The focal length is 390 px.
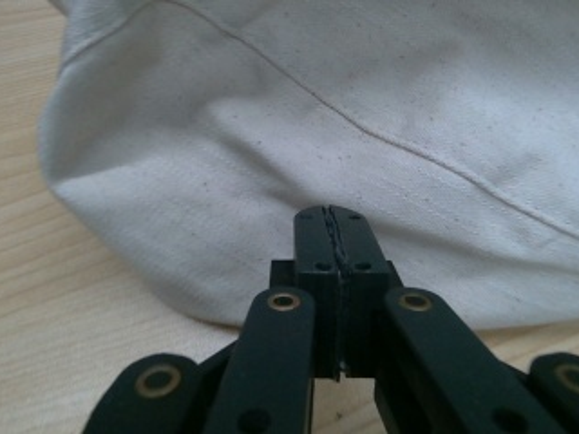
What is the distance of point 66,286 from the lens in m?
0.133

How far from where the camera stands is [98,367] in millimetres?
121

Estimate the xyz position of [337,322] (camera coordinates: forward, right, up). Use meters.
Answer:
(0.079, 0.010, -0.021)

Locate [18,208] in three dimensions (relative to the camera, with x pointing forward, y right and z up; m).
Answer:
(0.147, -0.104, 0.003)

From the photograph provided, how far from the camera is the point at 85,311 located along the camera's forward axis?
0.424ft

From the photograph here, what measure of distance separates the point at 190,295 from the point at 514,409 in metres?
0.077

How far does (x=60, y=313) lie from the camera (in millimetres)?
129

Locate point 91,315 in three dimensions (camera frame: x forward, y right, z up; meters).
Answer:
(0.128, -0.066, -0.033)

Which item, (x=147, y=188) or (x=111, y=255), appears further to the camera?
(x=111, y=255)

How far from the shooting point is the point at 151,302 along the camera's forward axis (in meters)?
0.130

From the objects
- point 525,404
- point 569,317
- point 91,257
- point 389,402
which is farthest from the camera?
point 91,257

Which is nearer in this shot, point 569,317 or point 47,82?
point 569,317

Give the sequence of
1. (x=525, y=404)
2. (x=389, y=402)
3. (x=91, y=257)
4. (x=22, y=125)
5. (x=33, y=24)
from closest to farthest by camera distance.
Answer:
(x=525, y=404)
(x=389, y=402)
(x=91, y=257)
(x=22, y=125)
(x=33, y=24)

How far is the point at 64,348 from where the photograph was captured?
0.124 meters

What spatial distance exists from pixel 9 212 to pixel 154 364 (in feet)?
0.408

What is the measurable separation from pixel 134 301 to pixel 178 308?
1.6 centimetres

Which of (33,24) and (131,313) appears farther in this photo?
(33,24)

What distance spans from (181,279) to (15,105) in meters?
0.135

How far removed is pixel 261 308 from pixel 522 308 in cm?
7.6

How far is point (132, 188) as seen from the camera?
0.309 ft

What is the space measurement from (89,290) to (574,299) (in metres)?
0.150

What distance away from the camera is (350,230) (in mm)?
90

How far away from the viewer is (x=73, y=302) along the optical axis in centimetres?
13.0
